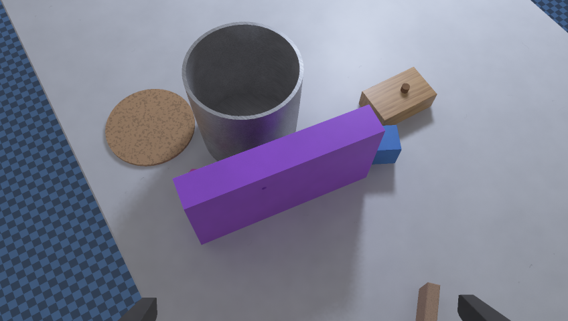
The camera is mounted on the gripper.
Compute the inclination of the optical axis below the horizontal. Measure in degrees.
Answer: 63 degrees
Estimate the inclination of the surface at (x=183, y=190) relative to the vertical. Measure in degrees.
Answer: 90 degrees
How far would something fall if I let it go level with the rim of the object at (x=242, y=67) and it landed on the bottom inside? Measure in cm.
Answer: 11.4 centimeters
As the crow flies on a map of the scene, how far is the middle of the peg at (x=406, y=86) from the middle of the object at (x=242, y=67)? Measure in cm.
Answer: 18.5 centimeters
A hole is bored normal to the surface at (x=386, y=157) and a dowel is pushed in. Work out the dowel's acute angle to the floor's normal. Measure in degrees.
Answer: 90 degrees
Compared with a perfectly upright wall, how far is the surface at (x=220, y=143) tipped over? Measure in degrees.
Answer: 2 degrees
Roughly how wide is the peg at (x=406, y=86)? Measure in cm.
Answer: 0.9 centimeters
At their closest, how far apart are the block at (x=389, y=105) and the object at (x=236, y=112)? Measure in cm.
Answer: 8.1 centimeters
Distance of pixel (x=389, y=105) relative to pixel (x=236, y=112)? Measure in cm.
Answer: 17.9 centimeters
